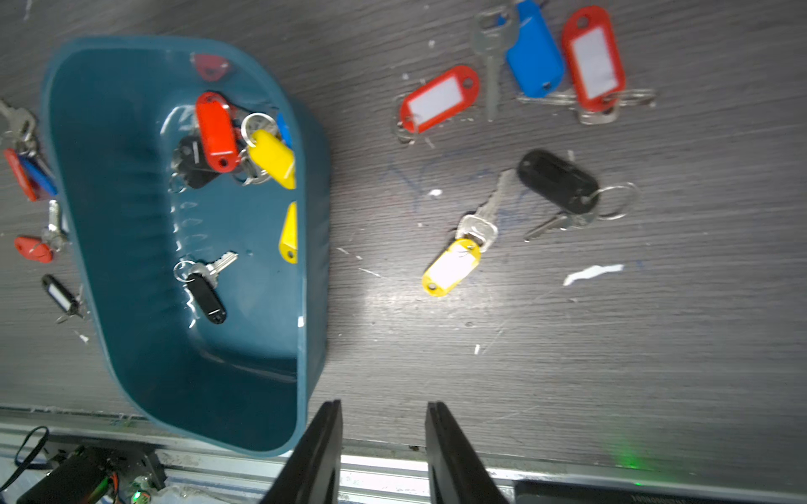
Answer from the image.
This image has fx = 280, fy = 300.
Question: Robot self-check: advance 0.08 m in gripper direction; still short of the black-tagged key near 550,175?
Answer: yes

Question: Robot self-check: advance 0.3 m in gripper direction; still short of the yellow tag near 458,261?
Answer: no

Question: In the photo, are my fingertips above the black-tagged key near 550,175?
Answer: no

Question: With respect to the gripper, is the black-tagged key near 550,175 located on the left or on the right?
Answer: right

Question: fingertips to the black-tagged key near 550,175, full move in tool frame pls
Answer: right: 0.093 m / up: 0.052 m / forward: 0.107 m

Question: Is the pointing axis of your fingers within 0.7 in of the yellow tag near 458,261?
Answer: no

